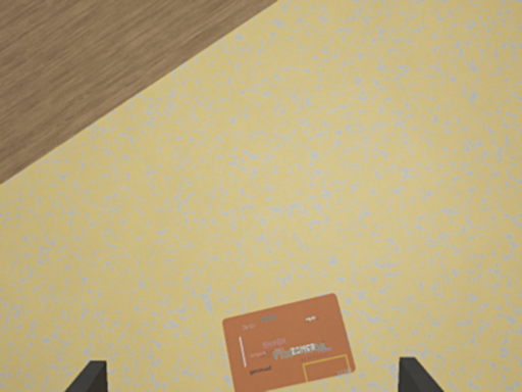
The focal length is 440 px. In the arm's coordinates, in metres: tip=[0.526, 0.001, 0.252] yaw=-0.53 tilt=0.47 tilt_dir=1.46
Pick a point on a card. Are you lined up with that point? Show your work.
Card: at (288, 345)
Spot straight below the gripper: (310, 344)
Offset right in the picture ≈ -0.016 m
Offset up in the picture ≈ 0.000 m
Picture right, in the arm's axes = (cos(yaw), sin(yaw)) = (cos(-0.53), sin(-0.53)) = (0.863, -0.506)
Picture up, in the arm's axes = (-sin(yaw), cos(yaw)) = (0.506, 0.863)
Move = offset right * picture right + offset up * picture up = -0.016 * (0.863, -0.506) + 0.000 * (0.506, 0.863) = (-0.014, 0.008) m
Goal = tip + move = (0.526, 0.001) + (-0.014, 0.008) = (0.512, 0.009) m
Length of the move = sqrt((-0.014)^2 + 0.008^2) = 0.016 m
Lined up (within 0.02 m)? 0.016 < 0.02, so yes
